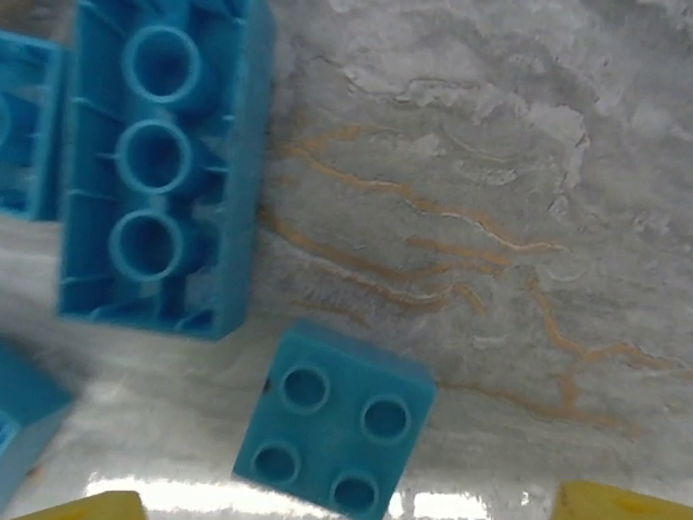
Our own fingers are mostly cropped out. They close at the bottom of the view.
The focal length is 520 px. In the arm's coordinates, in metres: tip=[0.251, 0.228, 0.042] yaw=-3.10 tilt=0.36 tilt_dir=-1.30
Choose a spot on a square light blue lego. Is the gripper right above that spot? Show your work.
Square light blue lego: at (343, 407)
Where the gripper would land: (351, 497)
Error right in the image ≈ -0.001 m
Error up in the image ≈ 0.017 m
Image right, in the arm's axes = (cos(yaw), sin(yaw)) = (cos(-3.10), sin(-3.10)) = (-0.999, -0.042)
Image up, in the arm's axes = (-sin(yaw), cos(yaw)) = (0.042, -0.999)
Move = error right × image right + error up × image up = -0.001 × (-0.999, -0.042) + 0.017 × (0.042, -0.999) = (0.002, -0.017) m
Goal = tip + move = (0.251, 0.228) + (0.002, -0.017) = (0.253, 0.211) m
Length of the move = √(0.002² + (-0.017)²) = 0.017 m
Lined up (within 0.02 m)? 0.017 < 0.02, so yes
